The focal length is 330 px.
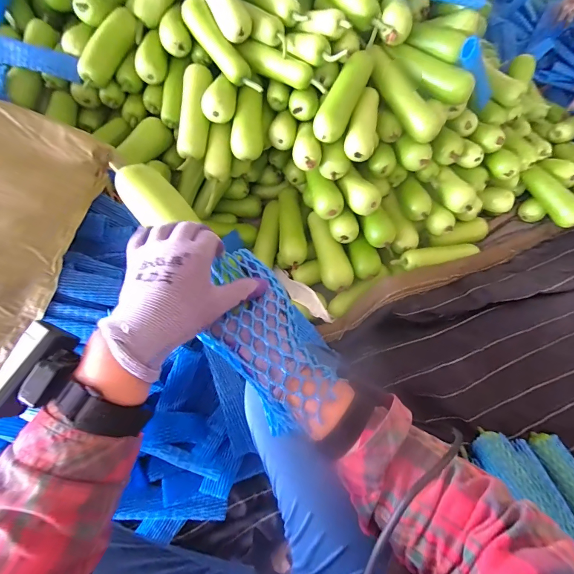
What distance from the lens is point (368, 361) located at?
0.764 metres

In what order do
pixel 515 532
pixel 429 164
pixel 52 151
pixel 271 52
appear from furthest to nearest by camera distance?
pixel 429 164 > pixel 271 52 > pixel 52 151 > pixel 515 532

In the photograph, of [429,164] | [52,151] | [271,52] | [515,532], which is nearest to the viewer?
[515,532]

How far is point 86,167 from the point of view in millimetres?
665

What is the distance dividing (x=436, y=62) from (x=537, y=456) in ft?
2.898

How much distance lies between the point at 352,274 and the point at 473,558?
603 mm

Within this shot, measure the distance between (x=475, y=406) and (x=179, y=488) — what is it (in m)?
0.641

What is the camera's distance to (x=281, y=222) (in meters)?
0.856

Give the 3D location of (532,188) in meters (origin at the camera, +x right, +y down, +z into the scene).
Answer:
(0.681, -0.273, 0.870)

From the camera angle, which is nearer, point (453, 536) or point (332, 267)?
point (453, 536)

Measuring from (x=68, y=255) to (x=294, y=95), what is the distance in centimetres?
58.5

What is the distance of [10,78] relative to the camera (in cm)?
73.5

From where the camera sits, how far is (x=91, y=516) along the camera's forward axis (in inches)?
9.89

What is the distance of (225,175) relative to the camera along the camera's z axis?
76.6 centimetres

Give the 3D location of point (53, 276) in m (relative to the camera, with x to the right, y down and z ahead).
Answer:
(-0.408, -0.020, 0.587)

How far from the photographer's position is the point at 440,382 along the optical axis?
725 mm

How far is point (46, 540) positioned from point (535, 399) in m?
0.881

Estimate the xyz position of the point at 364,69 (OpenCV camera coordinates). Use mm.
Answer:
(175, -491, 711)

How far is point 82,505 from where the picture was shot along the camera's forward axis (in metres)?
0.245

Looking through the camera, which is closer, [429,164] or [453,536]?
[453,536]

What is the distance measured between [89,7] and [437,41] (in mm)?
795

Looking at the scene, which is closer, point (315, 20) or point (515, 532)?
point (515, 532)

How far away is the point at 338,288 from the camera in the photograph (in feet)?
2.614
